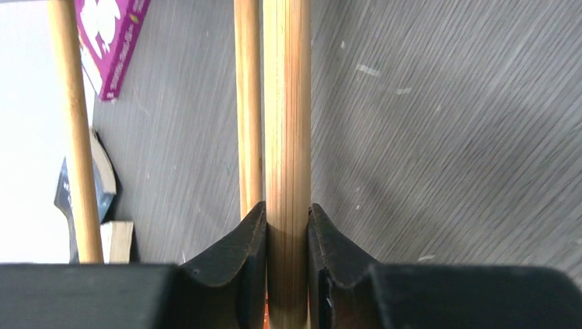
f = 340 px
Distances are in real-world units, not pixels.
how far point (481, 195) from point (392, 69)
~8.2 cm
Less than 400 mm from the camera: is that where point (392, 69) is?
yes
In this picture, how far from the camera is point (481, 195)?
~16.6 cm
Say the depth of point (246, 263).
~8.1 cm
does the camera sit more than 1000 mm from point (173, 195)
no
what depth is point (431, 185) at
~18.3 cm
